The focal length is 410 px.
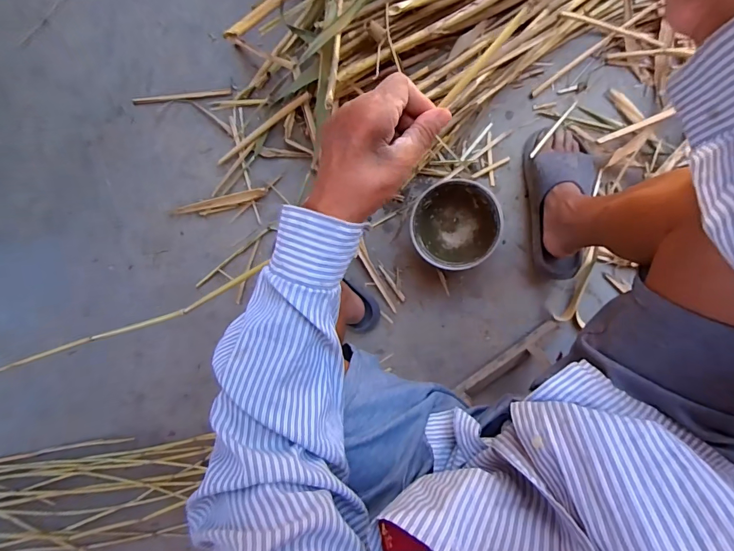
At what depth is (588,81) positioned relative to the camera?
74.1 cm

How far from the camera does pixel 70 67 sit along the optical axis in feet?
3.033

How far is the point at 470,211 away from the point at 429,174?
0.110m

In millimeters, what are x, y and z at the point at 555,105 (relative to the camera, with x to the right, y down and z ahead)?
(347, -312, 751)

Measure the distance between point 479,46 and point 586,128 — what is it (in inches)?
9.57

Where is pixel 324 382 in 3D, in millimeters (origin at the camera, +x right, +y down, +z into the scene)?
(-37, 94, 357)

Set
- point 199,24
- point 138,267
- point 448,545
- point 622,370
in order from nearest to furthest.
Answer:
point 448,545, point 622,370, point 199,24, point 138,267

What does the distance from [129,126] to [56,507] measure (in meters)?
1.050

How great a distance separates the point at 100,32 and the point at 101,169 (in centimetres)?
29.9

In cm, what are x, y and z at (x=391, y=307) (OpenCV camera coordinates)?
(5.1, 6.7, 86.1)

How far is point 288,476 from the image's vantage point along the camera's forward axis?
1.003 ft

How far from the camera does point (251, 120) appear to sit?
857mm

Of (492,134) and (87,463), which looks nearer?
(492,134)

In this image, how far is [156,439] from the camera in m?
0.995

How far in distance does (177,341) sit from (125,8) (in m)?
0.752

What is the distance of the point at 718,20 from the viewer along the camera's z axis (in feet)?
0.819

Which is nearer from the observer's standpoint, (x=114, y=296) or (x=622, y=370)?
(x=622, y=370)

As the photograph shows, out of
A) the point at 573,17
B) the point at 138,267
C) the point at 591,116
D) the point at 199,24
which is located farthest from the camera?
the point at 138,267

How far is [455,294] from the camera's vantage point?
0.833 metres

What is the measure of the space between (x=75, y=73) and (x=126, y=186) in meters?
0.273

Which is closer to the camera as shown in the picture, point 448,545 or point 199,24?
point 448,545

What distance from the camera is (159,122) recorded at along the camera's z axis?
89.5 centimetres

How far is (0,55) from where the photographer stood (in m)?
0.956
